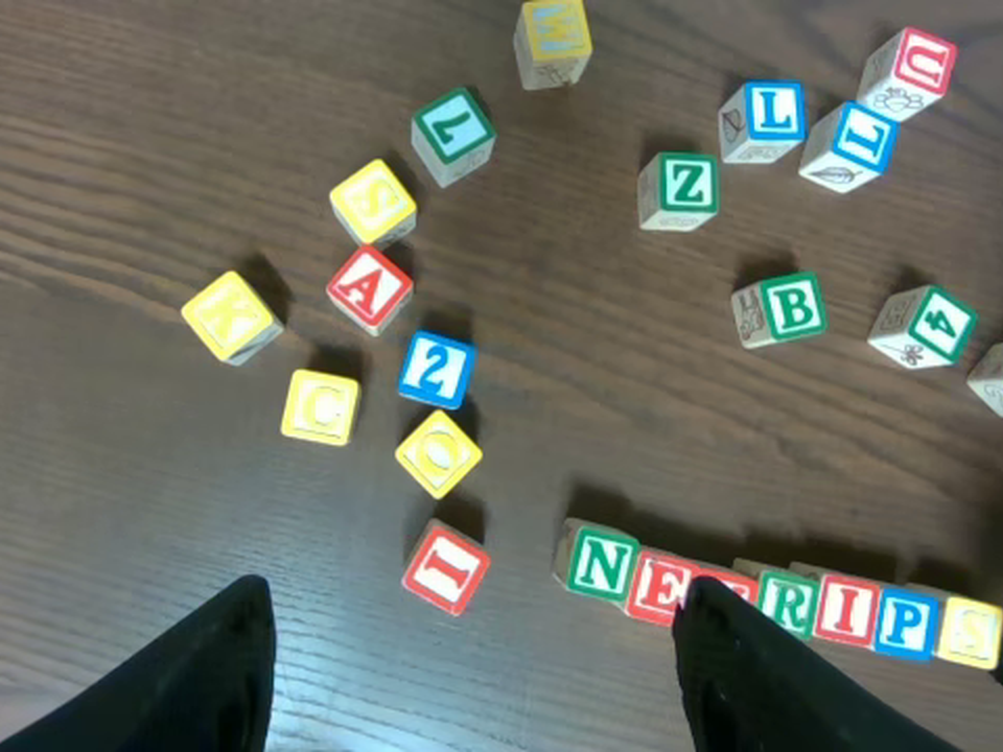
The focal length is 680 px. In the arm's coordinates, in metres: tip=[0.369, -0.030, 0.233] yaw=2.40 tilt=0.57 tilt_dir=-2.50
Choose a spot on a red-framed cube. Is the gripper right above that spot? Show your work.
Red-framed cube: at (450, 562)
Where the gripper would land: (410, 495)
Gap right in the picture ≈ 0.016 m
Gap up in the picture ≈ -0.028 m
Picture right, in the arm's axes = (cos(yaw), sin(yaw)) = (cos(2.40), sin(2.40)) = (-0.737, 0.675)
Picture up, in the arm's axes = (-sin(yaw), cos(yaw)) = (-0.675, -0.737)
Move = gap right × picture right + gap up × picture up = 0.016 × (-0.737, 0.675) + (-0.028) × (-0.675, -0.737) = (0.007, 0.031) m
New position = tip + move = (0.369, -0.030) + (0.007, 0.031) = (0.376, 0.001) m
Distance to move = √(0.007² + 0.031²) = 0.032 m
Lined up (within 0.02 m)? 0.032 ≥ 0.02, so no
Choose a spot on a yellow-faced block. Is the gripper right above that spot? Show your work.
Yellow-faced block: at (439, 456)
Where the gripper would land: (410, 495)
Gap right in the picture ≈ 0.011 m
Gap up in the picture ≈ 0.019 m
Picture right, in the arm's axes = (cos(yaw), sin(yaw)) = (cos(2.40), sin(2.40)) = (-0.737, 0.675)
Picture up, in the arm's axes = (-sin(yaw), cos(yaw)) = (-0.675, -0.737)
Move = gap right × picture right + gap up × picture up = 0.011 × (-0.737, 0.675) + 0.019 × (-0.675, -0.737) = (-0.021, -0.007) m
New position = tip + move = (0.369, -0.030) + (-0.021, -0.007) = (0.348, -0.037) m
Distance to move = √((-0.021)² + (-0.007)²) = 0.022 m
Lined up (within 0.02 m)? 0.022 ≥ 0.02, so no
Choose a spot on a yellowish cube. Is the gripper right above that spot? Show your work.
Yellowish cube: at (370, 199)
Where the gripper would land: (410, 495)
Gap right in the picture ≈ -0.022 m
Gap up in the picture ≈ 0.136 m
Picture right, in the arm's axes = (cos(yaw), sin(yaw)) = (cos(2.40), sin(2.40)) = (-0.737, 0.675)
Picture up, in the arm's axes = (-sin(yaw), cos(yaw)) = (-0.675, -0.737)
Move = gap right × picture right + gap up × picture up = -0.022 × (-0.737, 0.675) + 0.136 × (-0.675, -0.737) = (-0.076, -0.115) m
New position = tip + move = (0.369, -0.030) + (-0.076, -0.115) = (0.293, -0.145) m
Distance to move = √((-0.076)² + (-0.115)²) = 0.138 m
Lined up (within 0.02 m)? 0.138 ≥ 0.02, so no
